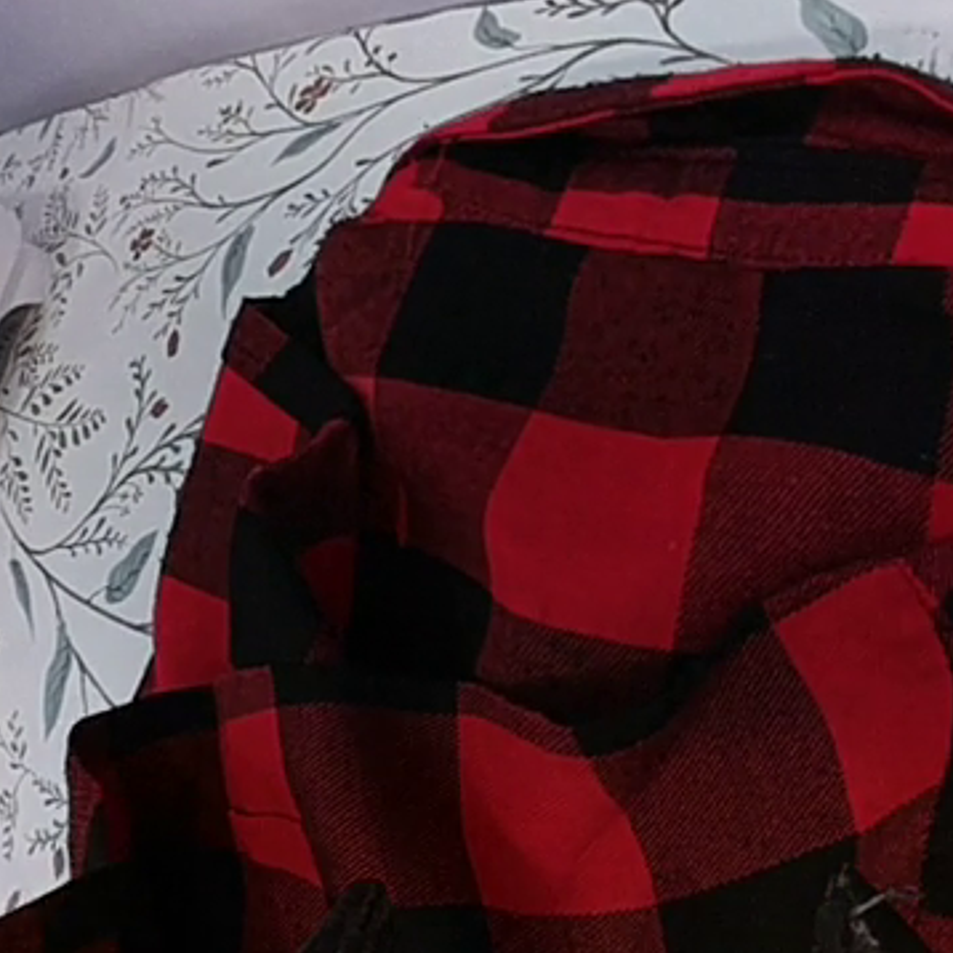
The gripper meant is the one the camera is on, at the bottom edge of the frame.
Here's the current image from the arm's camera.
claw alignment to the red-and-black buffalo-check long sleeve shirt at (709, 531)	right 0.019 m / up 0.010 m
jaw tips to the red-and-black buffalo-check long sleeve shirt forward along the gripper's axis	0.070 m
